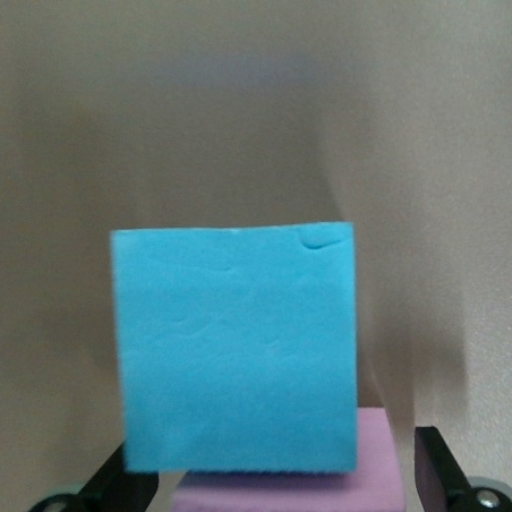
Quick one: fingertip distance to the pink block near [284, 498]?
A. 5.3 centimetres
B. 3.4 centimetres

A

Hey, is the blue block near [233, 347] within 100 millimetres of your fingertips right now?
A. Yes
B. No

A

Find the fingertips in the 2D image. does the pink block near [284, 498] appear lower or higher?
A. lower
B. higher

A

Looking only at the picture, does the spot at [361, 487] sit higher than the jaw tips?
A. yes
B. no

B

